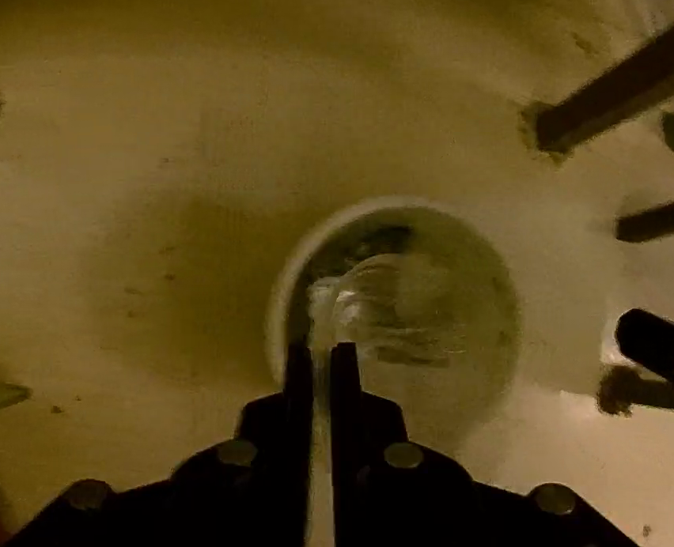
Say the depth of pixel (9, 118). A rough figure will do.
Its depth is about 390 mm.
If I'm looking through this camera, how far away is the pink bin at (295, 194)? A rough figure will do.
This photo doesn't show any pink bin.
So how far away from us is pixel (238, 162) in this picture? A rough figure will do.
437 mm.
